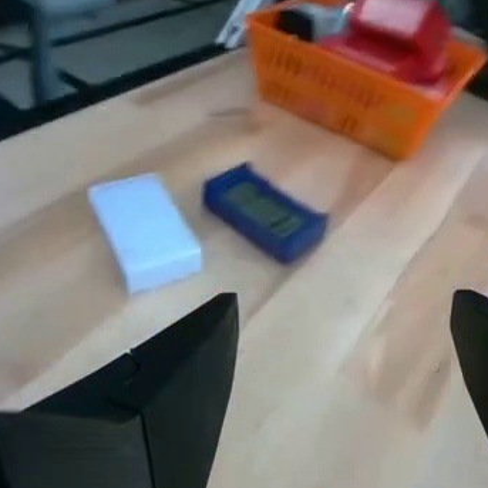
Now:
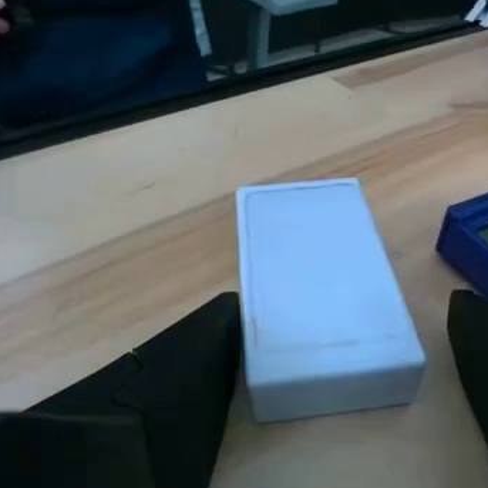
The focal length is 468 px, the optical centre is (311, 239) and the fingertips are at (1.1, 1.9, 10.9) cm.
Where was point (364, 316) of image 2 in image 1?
[172, 237]
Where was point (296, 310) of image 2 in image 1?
[139, 241]
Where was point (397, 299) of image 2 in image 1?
[185, 228]
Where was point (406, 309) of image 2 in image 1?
[190, 231]
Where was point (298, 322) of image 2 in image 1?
[141, 245]
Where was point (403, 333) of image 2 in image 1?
[189, 241]
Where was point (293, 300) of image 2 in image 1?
[136, 237]
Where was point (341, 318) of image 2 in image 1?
[161, 240]
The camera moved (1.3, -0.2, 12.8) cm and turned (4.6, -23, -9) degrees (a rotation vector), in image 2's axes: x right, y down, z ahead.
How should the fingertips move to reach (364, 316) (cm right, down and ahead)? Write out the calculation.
Match in image 1: (172, 237)
Lens distortion: small
With the camera's turn undone = (172, 237) rotated by (-4.6, 23, 9) degrees = (362, 268)
Disparity in y = 268 - 316 = -48 px
Pixels from centre = 268 - 239 = 29 px
Depth = (focal length × move down - pixels from centre × move ahead) / disparity = (468 × (-0.2) - 29 × 12.8) / (-48) = (-93.6 - 371.2) / (-48) = -464.8 / (-48) = 9.7 cm
Right of the camera = (x - centre x) × depth / focal length = (364 - 311) × 9.7 / 468 = 1.1 cm
Down from the camera = (y - centre y) × depth / focal length = (316 - 239) × 9.7 / 468 = 1.6 cm
Offset = (right, down, depth) - fingertips = (1.1, 1.6, 9.7) - (1.1, 1.9, 10.9) = (0.0, -0.3, -1.2) cm
Between the fingers? yes
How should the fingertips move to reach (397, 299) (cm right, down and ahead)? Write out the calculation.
Match in image 1: (185, 228)
Lens distortion: small
With the camera's turn undone = (185, 228) rotated by (-4.6, 23, 9) degrees = (376, 261)
Disparity in y = 261 - 299 = -38 px
Pixels from centre = 261 - 239 = 22 px
Depth = (focal length × move down - pixels from centre × move ahead) / disparity = (468 × (-0.2) - 22 × 12.8) / (-38) = (-93.6 - 281.6) / (-38) = -375.2 / (-38) = 9.9 cm
Right of the camera = (x - centre x) × depth / focal length = (397 - 311) × 9.9 / 468 = 1.8 cm
Down from the camera = (y - centre y) × depth / focal length = (299 - 239) × 9.9 / 468 = 1.3 cm
Offset = (right, down, depth) - fingertips = (1.8, 1.3, 9.9) - (1.1, 1.9, 10.9) = (0.7, -0.6, -1.0) cm
Between the fingers? yes
